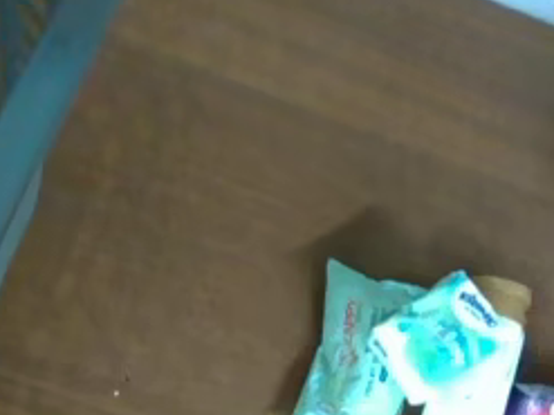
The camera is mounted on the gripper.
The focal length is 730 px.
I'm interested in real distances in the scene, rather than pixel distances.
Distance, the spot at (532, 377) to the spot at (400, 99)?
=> 22.9 cm.
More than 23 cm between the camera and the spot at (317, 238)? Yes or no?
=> Yes.
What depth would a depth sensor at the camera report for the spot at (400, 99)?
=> 57.4 cm.
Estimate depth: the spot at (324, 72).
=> 56.4 cm.
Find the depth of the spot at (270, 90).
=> 54.9 cm.
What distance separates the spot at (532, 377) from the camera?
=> 53.4 cm.
